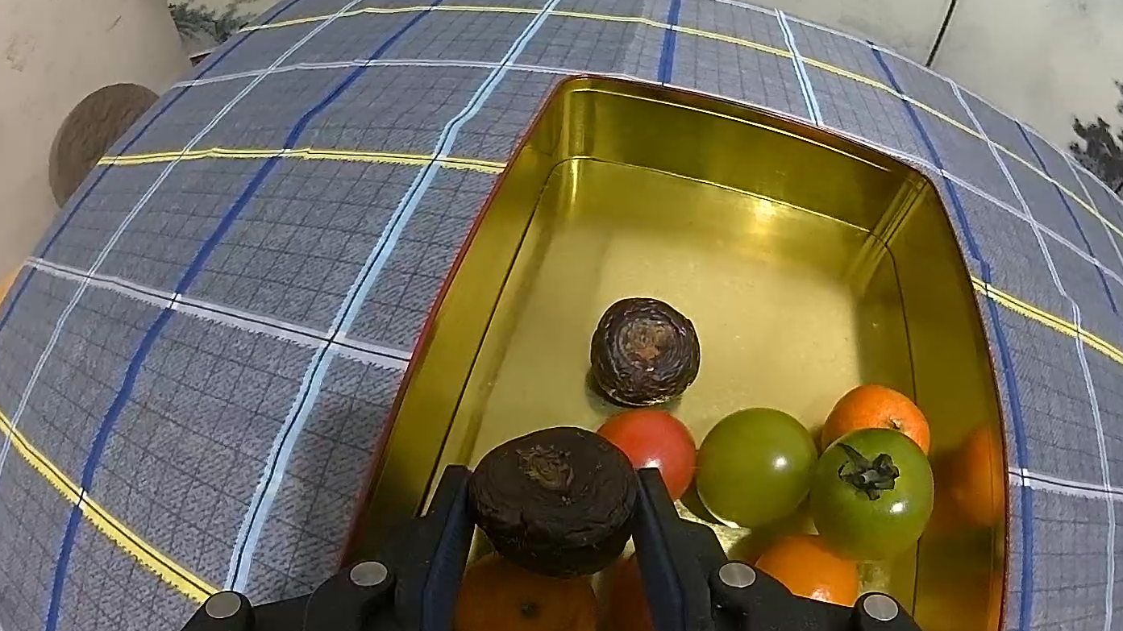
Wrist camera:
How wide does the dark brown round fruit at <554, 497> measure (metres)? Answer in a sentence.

The dark brown round fruit at <554, 497> has a width of 0.034 m.

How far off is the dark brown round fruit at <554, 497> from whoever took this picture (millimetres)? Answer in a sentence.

From the lens, the dark brown round fruit at <554, 497> is about 99 mm away.

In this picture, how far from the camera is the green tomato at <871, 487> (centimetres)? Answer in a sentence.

Relative to the camera, the green tomato at <871, 487> sits at a depth of 9.5 cm.

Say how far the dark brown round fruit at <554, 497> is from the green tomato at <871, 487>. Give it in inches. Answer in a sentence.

From the dark brown round fruit at <554, 497> to the green tomato at <871, 487> it is 2.9 in.

